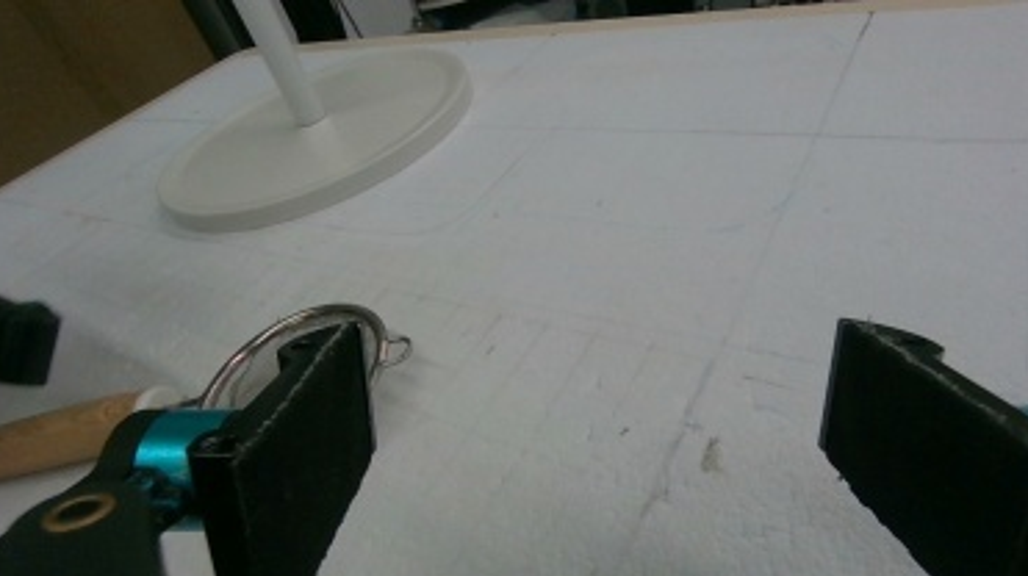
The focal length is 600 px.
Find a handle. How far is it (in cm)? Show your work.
Location: (56, 438)
Opposite edges: (36, 417), (49, 468)
Apparent span = √((49 - 36)² + (468 - 417)²) = 53 px
True span ≈ 1.9 cm
Distance = focal length × true span / apparent span = 600 × 1.9 / 53 = 21.5 cm
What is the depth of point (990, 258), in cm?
18.0
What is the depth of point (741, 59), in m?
0.32
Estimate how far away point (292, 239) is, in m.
0.30
